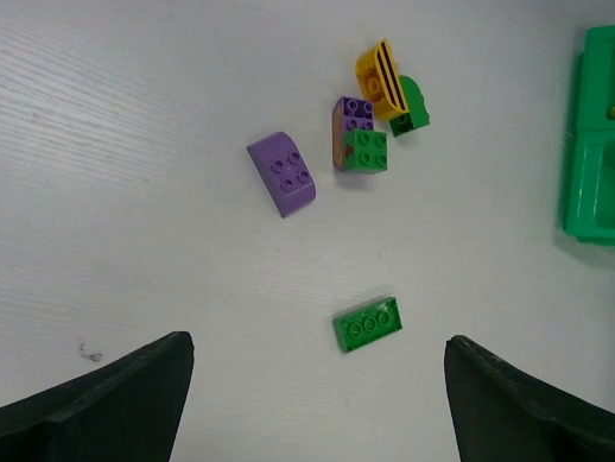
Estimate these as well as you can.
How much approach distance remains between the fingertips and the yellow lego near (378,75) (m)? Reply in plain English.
Along where the gripper points, the separation between its tips and the yellow lego near (378,75) is 0.305 m.

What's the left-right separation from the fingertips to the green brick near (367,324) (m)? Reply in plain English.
Measured left/right from the fingertips, the green brick near (367,324) sits 0.036 m to the right.

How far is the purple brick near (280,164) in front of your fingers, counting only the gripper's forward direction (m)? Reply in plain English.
For the fingertips to be even with the purple brick near (280,164), the arm must advance 0.220 m.

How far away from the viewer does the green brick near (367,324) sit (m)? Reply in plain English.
The range from the camera to the green brick near (367,324) is 0.416 m.

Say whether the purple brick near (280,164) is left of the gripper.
yep

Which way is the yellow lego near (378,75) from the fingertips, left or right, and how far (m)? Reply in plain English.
Centering the tool tip on the yellow lego near (378,75) calls for a sideways translation of 0.042 m to the right.

